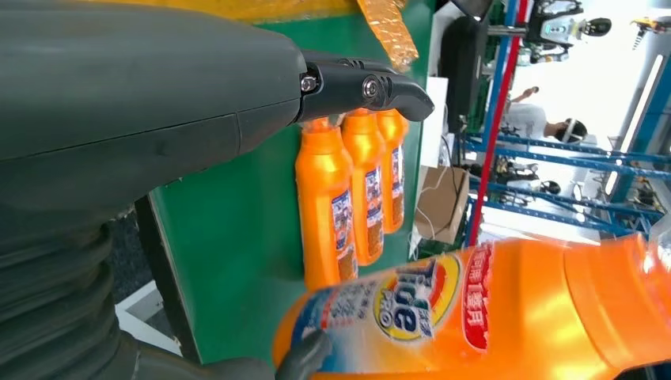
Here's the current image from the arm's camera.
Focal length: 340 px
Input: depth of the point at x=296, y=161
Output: The z-distance from the camera to the point at x=296, y=161 is 455 mm.
